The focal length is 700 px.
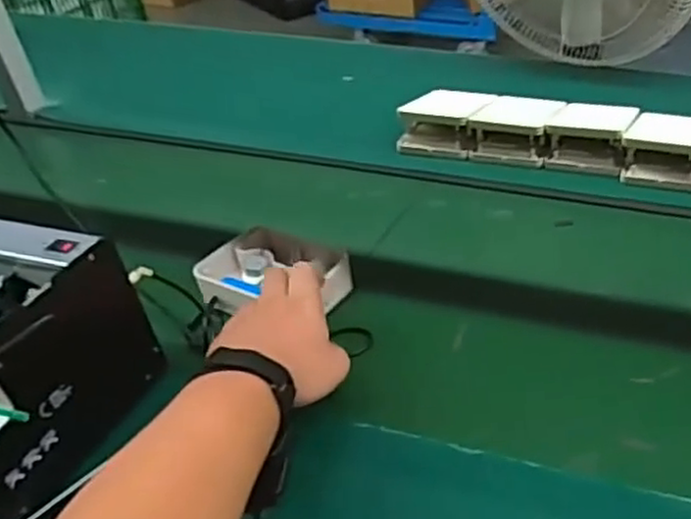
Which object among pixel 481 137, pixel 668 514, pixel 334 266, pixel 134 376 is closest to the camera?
pixel 668 514

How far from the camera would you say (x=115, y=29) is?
188.8 centimetres

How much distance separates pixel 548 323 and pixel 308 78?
729mm

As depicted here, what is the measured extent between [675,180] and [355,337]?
439 millimetres

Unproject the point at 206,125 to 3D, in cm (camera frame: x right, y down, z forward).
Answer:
(-19.6, -19.9, 113.4)

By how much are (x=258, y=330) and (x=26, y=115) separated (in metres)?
0.79

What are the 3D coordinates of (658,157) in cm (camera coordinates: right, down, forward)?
(38.0, -12.7, 80.2)

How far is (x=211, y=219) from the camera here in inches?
35.61

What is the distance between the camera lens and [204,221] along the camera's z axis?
912 mm

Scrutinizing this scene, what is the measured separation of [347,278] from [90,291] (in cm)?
24.2

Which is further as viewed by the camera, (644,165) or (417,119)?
(417,119)

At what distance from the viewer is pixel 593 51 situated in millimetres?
1190

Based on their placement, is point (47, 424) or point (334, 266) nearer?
point (47, 424)

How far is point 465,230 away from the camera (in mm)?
804

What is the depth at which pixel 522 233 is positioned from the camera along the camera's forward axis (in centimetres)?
78.9

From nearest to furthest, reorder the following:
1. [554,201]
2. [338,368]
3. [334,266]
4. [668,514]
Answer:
[668,514]
[338,368]
[334,266]
[554,201]

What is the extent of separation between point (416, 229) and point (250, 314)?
288 millimetres

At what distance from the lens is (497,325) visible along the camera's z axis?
25.90 inches

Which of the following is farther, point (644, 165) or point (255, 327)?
point (644, 165)

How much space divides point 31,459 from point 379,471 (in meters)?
0.24

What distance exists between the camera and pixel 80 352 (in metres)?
0.57

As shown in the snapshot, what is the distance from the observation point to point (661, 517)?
436 millimetres

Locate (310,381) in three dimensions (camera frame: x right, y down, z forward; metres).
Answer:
(-0.022, 0.088, 0.519)
